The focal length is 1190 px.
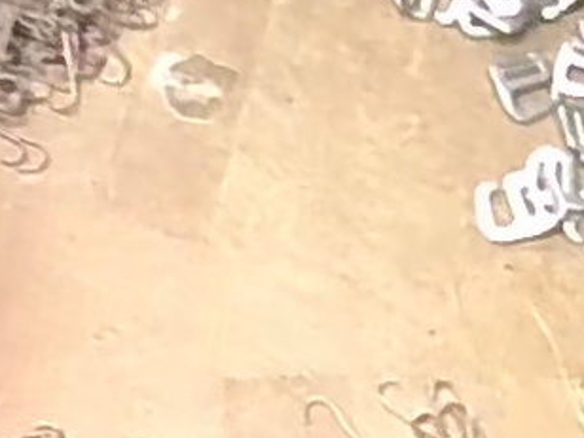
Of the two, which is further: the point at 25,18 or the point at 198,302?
the point at 25,18

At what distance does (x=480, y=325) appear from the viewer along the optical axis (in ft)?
1.506

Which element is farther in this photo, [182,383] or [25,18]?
[25,18]

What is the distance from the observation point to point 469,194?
0.485m

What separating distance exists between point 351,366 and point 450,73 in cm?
14.3

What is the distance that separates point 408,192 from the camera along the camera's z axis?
1.593 feet

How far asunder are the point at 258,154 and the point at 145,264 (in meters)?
0.067

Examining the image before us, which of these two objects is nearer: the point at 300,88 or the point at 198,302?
the point at 198,302

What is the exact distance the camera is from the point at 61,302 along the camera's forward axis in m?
0.455

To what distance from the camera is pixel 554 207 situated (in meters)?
0.480

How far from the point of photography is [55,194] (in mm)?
476

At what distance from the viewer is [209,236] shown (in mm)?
469

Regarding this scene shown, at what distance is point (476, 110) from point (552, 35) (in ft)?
0.171

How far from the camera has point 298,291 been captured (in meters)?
0.461

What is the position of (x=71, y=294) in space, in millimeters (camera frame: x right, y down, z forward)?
(-85, 29, 456)

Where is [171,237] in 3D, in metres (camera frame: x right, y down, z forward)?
(-0.048, 0.008, 0.469)

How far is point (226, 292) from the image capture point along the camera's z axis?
459 millimetres

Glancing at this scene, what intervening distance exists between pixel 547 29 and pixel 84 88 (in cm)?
20.2

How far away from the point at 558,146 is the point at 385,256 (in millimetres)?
89

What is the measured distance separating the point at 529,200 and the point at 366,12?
4.48 inches

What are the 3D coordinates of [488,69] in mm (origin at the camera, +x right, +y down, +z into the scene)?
(83, -64, 517)
